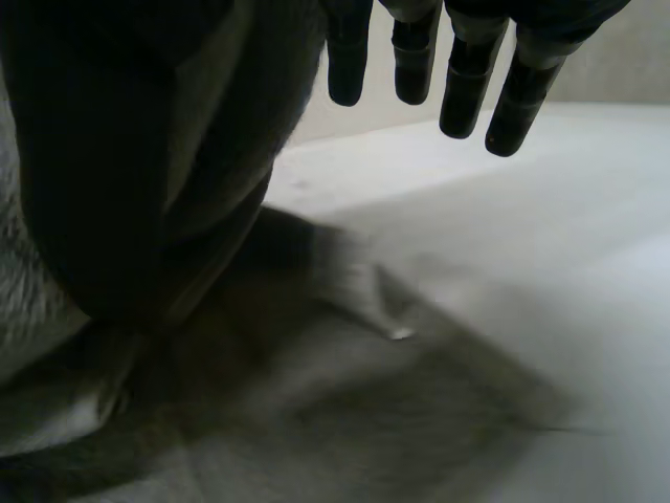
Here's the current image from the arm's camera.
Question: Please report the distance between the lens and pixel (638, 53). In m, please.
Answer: 0.608 m

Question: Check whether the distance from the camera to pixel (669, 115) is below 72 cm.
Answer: yes

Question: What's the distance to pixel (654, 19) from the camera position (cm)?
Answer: 57.9 cm

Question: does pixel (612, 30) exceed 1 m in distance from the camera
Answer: no

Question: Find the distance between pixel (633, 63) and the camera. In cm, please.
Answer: 61.6 cm

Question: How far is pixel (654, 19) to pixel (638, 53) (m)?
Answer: 0.045 m

